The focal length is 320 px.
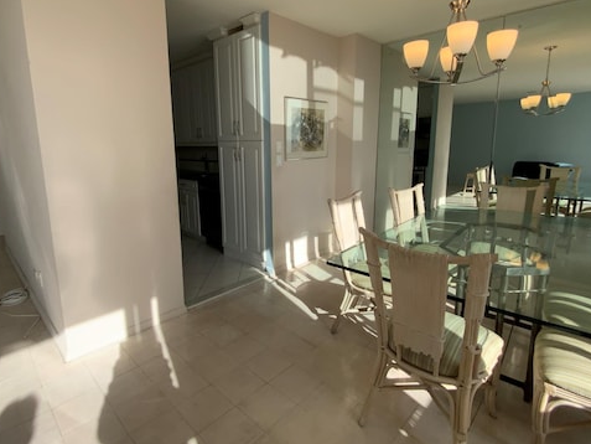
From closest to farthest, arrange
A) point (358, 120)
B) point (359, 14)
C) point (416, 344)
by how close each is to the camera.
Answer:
point (416, 344) → point (359, 14) → point (358, 120)

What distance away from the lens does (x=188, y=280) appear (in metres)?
3.11

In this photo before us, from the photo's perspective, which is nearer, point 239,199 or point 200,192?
point 239,199

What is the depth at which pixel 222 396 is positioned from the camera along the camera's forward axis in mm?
1780

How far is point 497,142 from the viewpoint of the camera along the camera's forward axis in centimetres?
337

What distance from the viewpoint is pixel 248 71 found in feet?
9.57

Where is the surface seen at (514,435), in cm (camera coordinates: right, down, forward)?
(100, 97, 161)

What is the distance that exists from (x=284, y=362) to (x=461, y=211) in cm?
218

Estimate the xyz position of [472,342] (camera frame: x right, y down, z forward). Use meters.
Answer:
(0.65, 0.44, 1.26)

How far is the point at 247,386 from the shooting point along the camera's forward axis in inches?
73.0

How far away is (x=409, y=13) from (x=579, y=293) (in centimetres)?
254

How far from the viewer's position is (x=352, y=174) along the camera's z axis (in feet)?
12.0

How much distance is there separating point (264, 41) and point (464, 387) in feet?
9.33

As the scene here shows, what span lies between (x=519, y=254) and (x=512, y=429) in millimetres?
943

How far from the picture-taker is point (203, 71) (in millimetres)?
3908

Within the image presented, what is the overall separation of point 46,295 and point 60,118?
132cm

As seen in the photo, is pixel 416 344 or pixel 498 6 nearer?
pixel 416 344

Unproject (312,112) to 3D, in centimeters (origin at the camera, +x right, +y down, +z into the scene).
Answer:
(17, -117, 327)

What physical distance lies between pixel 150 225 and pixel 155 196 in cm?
21

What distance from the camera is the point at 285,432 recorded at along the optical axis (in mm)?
1583

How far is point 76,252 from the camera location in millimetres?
1909

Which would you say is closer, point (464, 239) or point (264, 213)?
point (464, 239)

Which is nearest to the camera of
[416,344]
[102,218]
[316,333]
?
[416,344]
